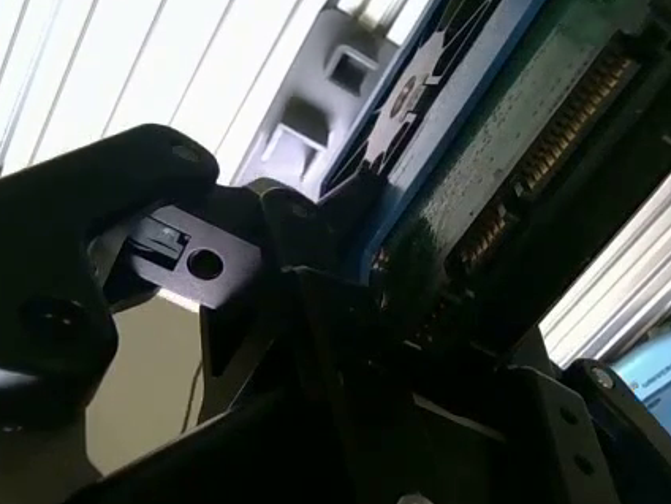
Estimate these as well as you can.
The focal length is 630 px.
Please compute the straight-line distance between the disk seen at column 508, row 130 and the spot at column 583, row 496. Give it in mm. No need to be exact. -> 58 millimeters.
So how far is the spot at column 27, row 411 from the spot at column 287, row 303? Give it in mm. No need to be exact. -> 38 millimeters.
Need depth of the disk seen at column 508, row 130 from the camera. Give it in mm. No need to be exact. -> 105 millimeters.
Estimate the distance between the camera and the spot at column 583, row 91. Give it in mm. No need to be exact. -> 92 millimeters.
Taking the spot at column 27, row 411 as the reference, how far behind it is the spot at column 304, row 3 in depth? Give it in mm. No need to be exact. -> 367 millimeters.
